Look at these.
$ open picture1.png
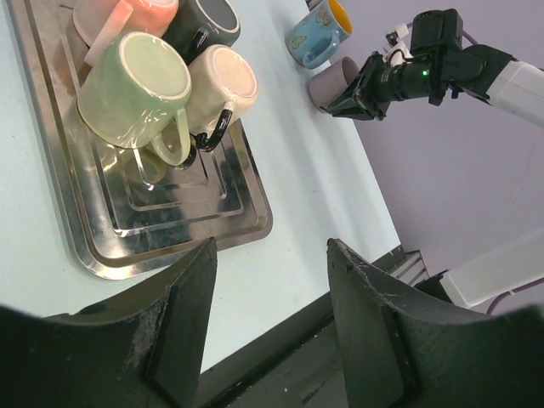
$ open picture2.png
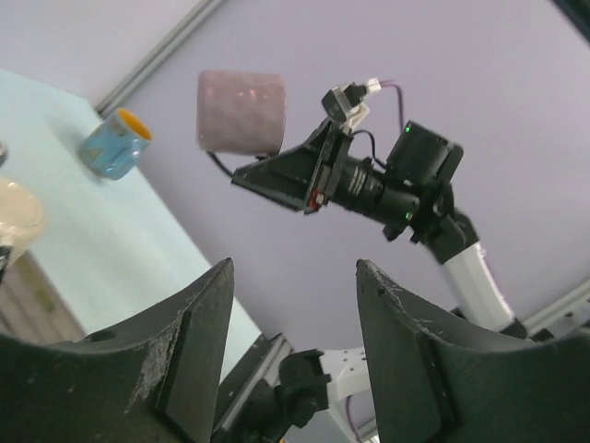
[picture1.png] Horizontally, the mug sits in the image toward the left.
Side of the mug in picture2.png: left.
